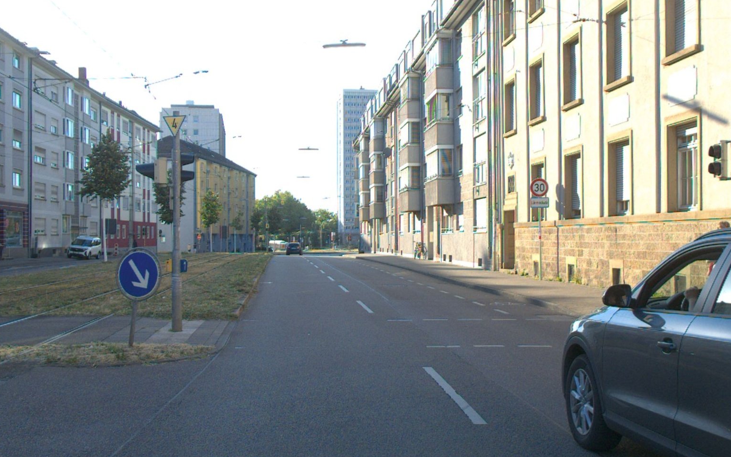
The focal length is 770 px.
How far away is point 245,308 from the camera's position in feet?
56.0

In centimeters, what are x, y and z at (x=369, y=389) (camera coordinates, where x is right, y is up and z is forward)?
(4, -159, 797)

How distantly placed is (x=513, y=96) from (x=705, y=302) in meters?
26.6

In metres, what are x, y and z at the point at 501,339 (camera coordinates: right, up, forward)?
(2.18, -1.70, 12.42)

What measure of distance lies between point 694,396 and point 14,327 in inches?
466

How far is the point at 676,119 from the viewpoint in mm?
17709

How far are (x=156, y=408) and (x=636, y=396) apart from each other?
4.21m

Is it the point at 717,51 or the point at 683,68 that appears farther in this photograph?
the point at 683,68

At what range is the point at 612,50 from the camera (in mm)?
21332

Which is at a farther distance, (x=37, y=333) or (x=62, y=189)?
(x=62, y=189)

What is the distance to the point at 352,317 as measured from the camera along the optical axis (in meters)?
15.5

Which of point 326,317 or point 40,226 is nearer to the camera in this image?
point 326,317

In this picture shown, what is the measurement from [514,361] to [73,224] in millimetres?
67226

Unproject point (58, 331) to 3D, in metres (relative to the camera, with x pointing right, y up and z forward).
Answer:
(-5.01, -1.60, 12.40)

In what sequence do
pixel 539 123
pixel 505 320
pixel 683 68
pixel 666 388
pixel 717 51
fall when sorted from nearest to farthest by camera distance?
pixel 666 388 → pixel 505 320 → pixel 717 51 → pixel 683 68 → pixel 539 123

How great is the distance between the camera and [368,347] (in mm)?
11242

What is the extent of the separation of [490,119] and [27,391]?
2716 centimetres

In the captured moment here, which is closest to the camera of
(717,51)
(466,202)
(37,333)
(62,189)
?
(37,333)

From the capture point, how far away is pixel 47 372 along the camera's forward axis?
853 cm

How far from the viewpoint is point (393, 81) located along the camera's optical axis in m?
62.4

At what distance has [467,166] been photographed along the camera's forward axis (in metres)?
36.9

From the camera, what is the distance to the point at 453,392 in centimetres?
789

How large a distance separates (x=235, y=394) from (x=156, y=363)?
7.44 feet
